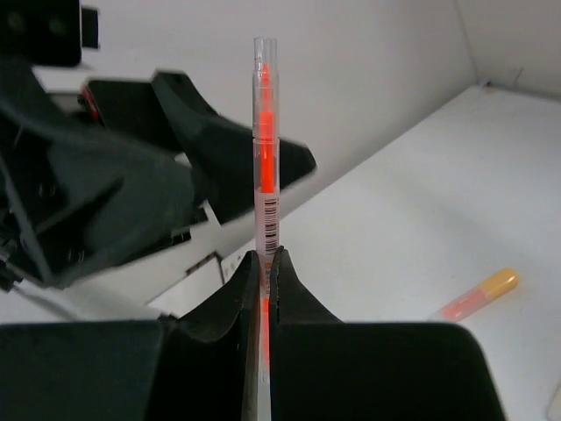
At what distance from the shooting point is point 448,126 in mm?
711

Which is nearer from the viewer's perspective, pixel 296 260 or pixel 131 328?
pixel 131 328

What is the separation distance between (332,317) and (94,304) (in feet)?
1.579

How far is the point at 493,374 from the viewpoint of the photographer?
0.369 metres

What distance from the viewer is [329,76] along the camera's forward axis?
0.716 metres

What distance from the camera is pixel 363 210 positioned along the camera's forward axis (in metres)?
0.667

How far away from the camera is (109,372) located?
0.031 m

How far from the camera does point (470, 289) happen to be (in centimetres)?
43.8

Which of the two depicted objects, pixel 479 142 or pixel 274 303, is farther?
pixel 479 142

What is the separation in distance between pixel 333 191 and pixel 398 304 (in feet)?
1.080

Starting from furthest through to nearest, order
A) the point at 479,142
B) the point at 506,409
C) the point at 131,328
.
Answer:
the point at 479,142, the point at 506,409, the point at 131,328

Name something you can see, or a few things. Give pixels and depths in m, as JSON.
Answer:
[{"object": "orange-red pen", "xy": [264, 132], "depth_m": 0.128}]

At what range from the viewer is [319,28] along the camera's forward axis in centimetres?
66.9

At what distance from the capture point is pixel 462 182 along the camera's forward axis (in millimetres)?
583

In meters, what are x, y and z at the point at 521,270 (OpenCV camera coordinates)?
(0.300, 0.072, 0.430)

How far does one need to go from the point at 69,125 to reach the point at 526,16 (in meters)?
0.743

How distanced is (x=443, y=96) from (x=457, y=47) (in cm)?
10.3

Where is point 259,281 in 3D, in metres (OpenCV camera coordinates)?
(-0.007, 0.021, 0.105)
